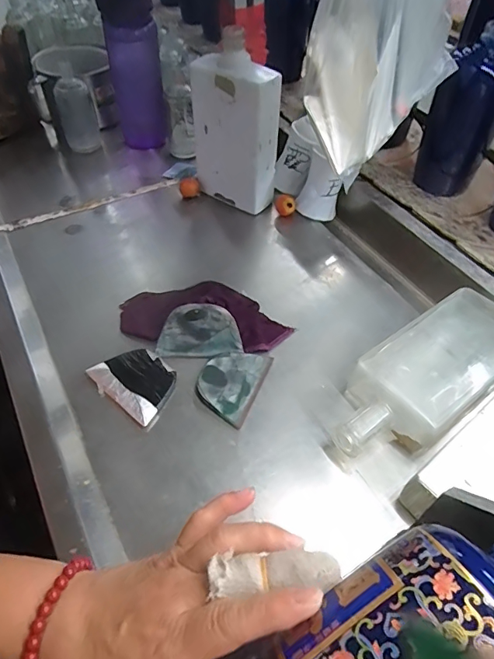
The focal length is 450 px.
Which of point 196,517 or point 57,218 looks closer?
point 196,517

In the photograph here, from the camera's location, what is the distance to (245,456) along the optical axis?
15.35 inches

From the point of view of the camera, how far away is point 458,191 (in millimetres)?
616

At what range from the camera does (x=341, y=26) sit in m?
0.356

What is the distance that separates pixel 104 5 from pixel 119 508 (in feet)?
2.110

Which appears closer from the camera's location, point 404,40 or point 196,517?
point 196,517

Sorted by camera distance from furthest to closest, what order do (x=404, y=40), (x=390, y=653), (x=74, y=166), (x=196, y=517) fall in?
1. (x=74, y=166)
2. (x=404, y=40)
3. (x=196, y=517)
4. (x=390, y=653)

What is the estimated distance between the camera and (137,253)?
579 mm

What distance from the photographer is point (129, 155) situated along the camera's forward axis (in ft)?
2.355

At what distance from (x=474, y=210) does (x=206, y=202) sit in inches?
14.40

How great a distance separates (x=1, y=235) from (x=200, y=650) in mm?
540

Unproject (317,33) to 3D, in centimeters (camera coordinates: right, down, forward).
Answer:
(5.8, -24.3, 36.6)

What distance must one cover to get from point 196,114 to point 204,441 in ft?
1.379

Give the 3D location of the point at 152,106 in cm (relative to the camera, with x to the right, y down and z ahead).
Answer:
(-15.3, -36.0, 72.2)

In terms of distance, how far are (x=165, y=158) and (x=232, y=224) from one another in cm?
20.4

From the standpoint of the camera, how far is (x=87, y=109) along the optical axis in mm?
672

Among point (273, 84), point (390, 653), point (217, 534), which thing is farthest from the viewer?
point (273, 84)

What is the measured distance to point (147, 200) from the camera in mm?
644

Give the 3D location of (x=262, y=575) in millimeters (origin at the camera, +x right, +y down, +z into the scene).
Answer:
(8, 127, 231)

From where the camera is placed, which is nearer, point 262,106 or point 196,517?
point 196,517

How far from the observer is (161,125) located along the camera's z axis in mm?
738

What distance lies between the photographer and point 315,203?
1.975 feet

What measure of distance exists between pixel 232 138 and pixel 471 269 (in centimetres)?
32.3
